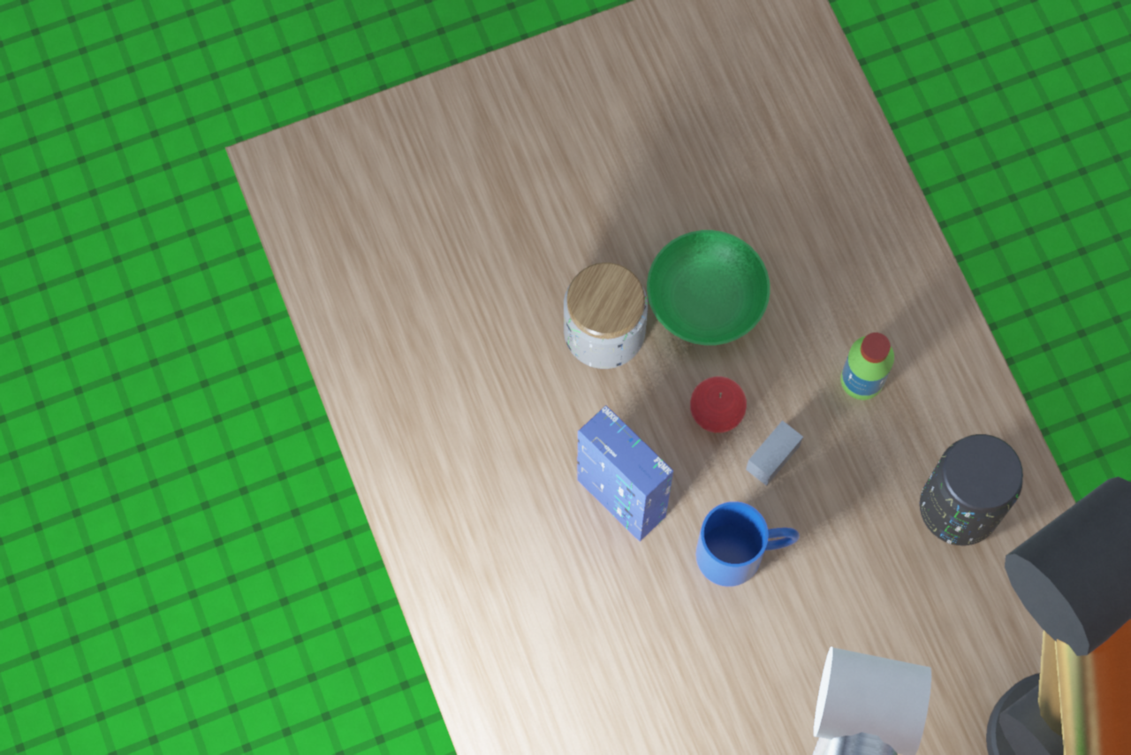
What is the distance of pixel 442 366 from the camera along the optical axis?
7.657ft

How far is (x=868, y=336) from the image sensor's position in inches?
87.67

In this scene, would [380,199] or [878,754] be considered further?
[380,199]

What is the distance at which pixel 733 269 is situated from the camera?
2.361 metres

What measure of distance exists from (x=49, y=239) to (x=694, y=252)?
1.232 metres

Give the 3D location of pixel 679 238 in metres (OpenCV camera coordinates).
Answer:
(0.126, -0.153, 2.344)

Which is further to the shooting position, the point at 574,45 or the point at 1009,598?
the point at 574,45

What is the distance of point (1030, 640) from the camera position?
2.236m

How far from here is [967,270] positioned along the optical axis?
316.3cm

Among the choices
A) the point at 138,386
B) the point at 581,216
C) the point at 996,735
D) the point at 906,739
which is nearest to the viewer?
the point at 906,739

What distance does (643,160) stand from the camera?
2412mm

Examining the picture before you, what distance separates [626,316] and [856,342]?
0.246 m

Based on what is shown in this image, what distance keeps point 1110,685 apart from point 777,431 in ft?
1.892

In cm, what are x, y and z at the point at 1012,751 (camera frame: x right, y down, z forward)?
(45.5, 38.1, 216.4)

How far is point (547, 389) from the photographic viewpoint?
232.5 centimetres

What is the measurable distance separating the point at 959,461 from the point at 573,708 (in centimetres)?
47.2

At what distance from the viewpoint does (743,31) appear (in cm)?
246.3
